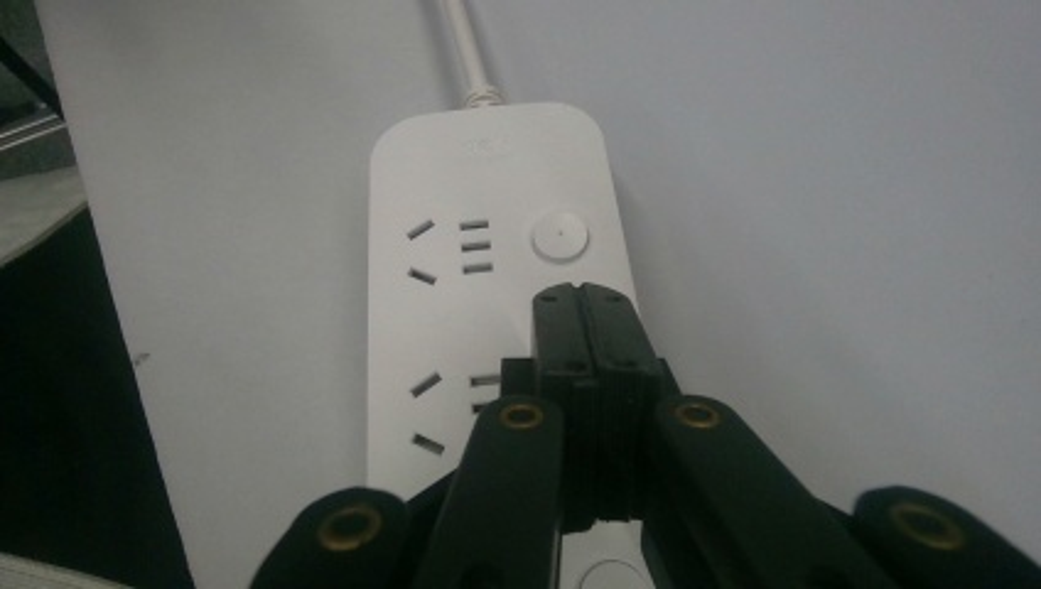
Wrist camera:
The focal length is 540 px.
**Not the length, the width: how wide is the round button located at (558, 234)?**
15 millimeters

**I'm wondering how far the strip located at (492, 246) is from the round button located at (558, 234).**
18 millimeters

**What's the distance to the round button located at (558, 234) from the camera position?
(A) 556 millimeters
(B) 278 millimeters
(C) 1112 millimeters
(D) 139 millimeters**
(D) 139 millimeters

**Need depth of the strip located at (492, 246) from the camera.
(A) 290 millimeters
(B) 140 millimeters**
(B) 140 millimeters

